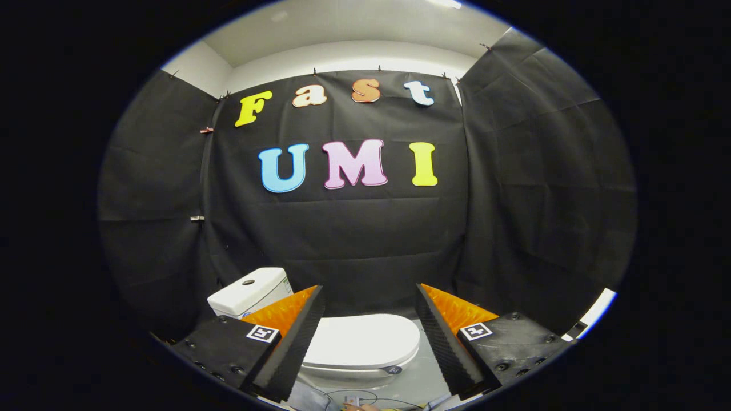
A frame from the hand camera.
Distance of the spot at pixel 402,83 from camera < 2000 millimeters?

Yes.

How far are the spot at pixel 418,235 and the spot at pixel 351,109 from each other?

Around 1013 millimeters, point to point.

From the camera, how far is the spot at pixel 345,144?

1012 millimeters from the camera.

